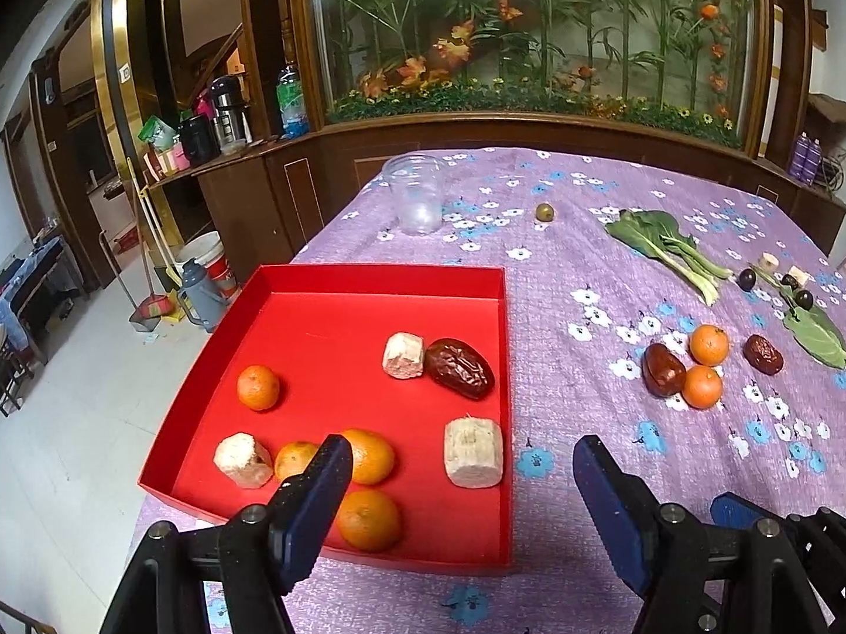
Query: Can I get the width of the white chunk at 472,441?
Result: Approx. 3.2 centimeters
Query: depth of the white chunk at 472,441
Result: Approx. 18.8 centimeters
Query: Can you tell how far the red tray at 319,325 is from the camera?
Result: Approx. 29.9 centimeters
